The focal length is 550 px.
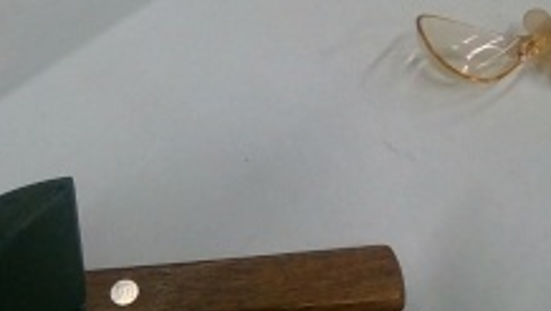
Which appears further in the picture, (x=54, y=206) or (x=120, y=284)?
(x=120, y=284)

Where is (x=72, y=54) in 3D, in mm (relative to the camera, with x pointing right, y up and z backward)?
(-64, 32, -174)

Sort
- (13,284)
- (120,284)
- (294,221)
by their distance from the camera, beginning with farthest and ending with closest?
(294,221)
(120,284)
(13,284)

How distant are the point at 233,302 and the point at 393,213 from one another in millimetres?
53

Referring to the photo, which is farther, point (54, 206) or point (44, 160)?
point (44, 160)

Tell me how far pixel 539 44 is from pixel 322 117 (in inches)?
3.15

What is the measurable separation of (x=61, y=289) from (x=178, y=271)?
1.63 inches

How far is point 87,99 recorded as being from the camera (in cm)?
16.4

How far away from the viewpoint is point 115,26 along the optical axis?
0.183 metres

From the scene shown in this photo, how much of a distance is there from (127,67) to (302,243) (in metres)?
0.080

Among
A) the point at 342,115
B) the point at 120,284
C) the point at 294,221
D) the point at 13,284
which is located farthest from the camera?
the point at 342,115

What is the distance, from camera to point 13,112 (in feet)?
0.522

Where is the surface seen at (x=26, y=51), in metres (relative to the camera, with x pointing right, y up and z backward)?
(-0.078, 0.032, -0.173)

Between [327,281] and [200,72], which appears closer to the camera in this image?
[327,281]

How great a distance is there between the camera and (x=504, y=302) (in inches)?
5.28

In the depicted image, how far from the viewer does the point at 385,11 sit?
0.651 feet

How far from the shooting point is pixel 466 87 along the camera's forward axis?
7.02 inches

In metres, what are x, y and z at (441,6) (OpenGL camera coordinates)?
(0.062, 0.055, -0.203)

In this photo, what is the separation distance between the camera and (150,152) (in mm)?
154

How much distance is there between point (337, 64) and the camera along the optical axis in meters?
0.180

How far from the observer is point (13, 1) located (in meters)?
0.187

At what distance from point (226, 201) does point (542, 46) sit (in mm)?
118

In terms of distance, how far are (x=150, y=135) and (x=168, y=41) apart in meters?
0.039
